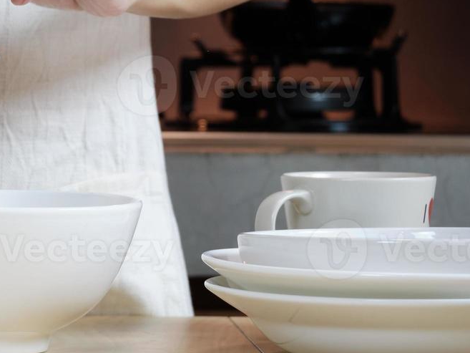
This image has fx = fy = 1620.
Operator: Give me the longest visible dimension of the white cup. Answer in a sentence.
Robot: The object referred to as the white cup is roughly 10.9 cm long.
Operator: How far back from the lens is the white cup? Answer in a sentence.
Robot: The range from the camera to the white cup is 101.7 cm.
